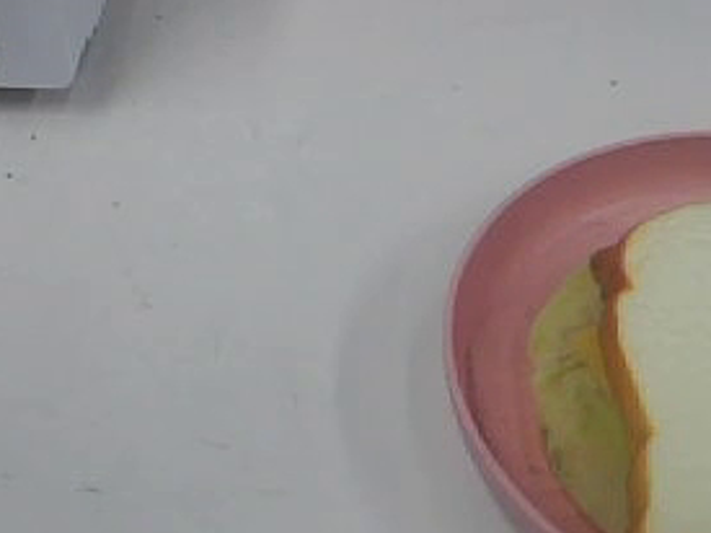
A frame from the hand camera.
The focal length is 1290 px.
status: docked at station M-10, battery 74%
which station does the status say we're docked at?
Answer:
station M-10
How far is point 107,216 to point 182,40? Answer in m.
Answer:
0.111
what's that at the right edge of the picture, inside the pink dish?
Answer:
it looks like a slice of white bread with a brown crust, with something greenish-yellow beside it.
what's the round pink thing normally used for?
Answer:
holding or serving food
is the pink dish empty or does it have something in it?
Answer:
it has something in it
